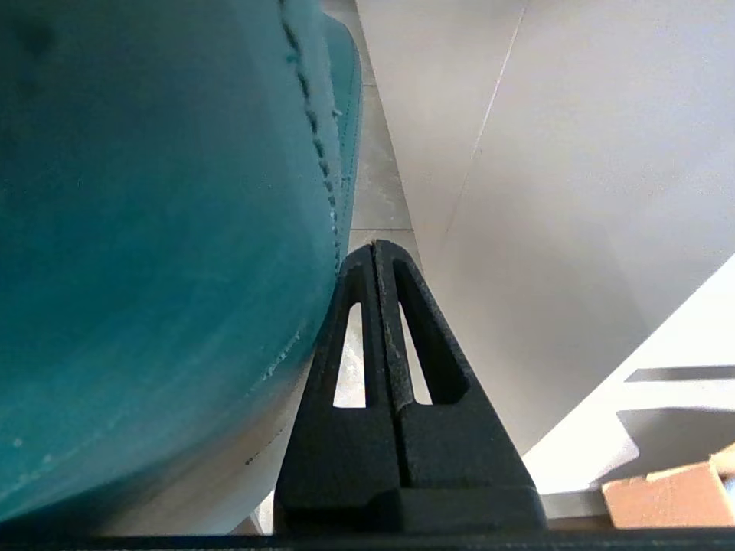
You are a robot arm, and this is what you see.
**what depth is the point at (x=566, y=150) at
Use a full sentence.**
In camera coordinates, the point at (x=566, y=150) has a depth of 48.7 centimeters.

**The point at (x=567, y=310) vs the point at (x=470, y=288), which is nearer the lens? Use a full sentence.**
Between the point at (x=567, y=310) and the point at (x=470, y=288), the one more in the foreground is the point at (x=567, y=310).

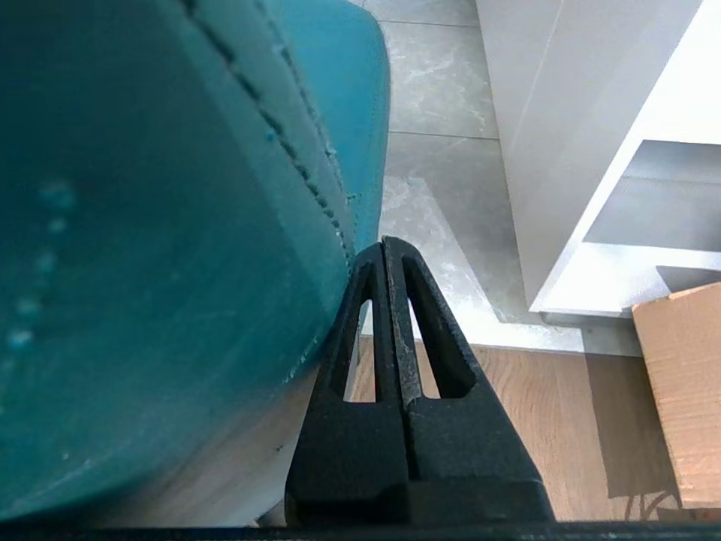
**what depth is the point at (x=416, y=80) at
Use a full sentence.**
In camera coordinates, the point at (x=416, y=80) has a depth of 137.0 centimeters.

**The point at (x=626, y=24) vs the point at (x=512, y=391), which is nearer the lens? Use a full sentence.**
Between the point at (x=626, y=24) and the point at (x=512, y=391), the one more in the foreground is the point at (x=626, y=24).

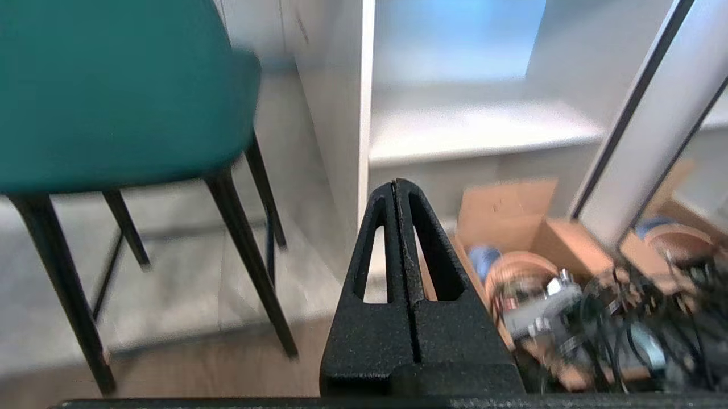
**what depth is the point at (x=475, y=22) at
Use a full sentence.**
In camera coordinates, the point at (x=475, y=22) has a depth of 92.0 centimeters.

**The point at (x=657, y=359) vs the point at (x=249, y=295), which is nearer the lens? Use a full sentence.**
Between the point at (x=657, y=359) and the point at (x=249, y=295), the one more in the foreground is the point at (x=657, y=359).

